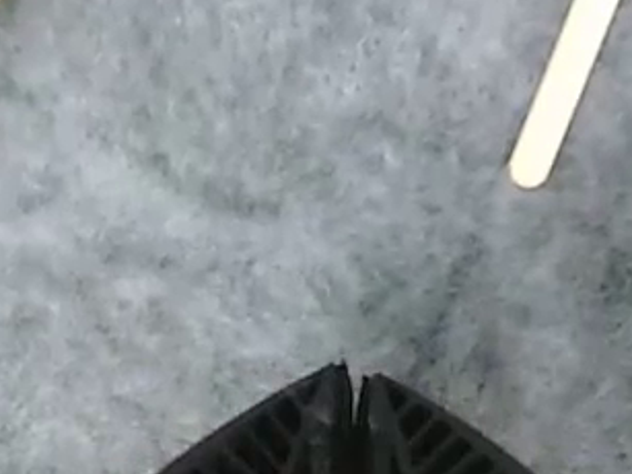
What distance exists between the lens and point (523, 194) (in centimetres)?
12.8

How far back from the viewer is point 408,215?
129mm

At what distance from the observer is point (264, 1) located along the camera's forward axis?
0.12 meters

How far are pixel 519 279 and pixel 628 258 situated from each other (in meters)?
0.02

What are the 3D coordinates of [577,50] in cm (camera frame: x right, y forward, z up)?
(3.6, 12.4, 2.6)

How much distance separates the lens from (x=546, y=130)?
0.12 meters

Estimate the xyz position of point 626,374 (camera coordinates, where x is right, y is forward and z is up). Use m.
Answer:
(0.046, 0.133, -0.020)

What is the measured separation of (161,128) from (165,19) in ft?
0.05

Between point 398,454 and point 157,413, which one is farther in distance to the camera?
point 157,413

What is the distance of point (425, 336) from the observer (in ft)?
0.43

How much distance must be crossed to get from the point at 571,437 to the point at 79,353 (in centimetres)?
7.2

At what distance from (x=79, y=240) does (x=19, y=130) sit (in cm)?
1.6

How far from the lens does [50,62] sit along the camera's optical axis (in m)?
0.12

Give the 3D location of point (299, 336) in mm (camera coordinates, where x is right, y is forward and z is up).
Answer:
(-2, 132, -14)

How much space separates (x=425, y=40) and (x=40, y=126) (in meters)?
0.05

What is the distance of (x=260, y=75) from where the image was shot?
126mm

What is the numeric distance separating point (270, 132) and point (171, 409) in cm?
4.1

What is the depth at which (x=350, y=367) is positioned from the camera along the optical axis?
0.13 meters

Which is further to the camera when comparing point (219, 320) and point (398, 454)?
point (219, 320)

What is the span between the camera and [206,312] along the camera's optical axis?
13.1cm
